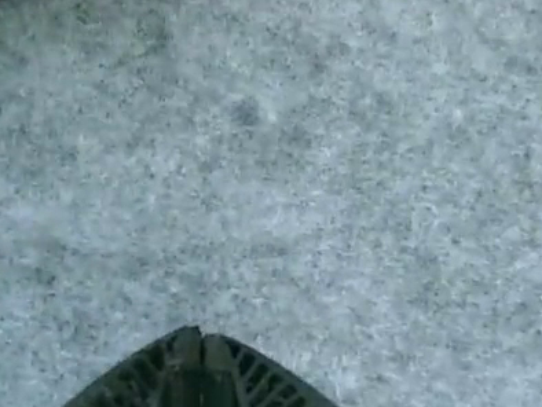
depth to the spot at pixel 163,68 (mm): 151
lens-to-spot at pixel 54,300 distance (mm): 141
distance camera to the spot at pixel 135,41 (mm): 152
Euclidean the spot at pixel 128,193–the spot at pixel 163,68 (mm): 31
distance from the spot at pixel 135,41 to the spot at pixel 209,378 (mm): 85
more distant of the spot at pixel 209,378 / the spot at pixel 376,393: spot at pixel 376,393
distance the spot at pixel 461,318 to the spot at pixel 54,300 (mm): 92
the spot at pixel 461,318 depth from viewpoint (mm): 138
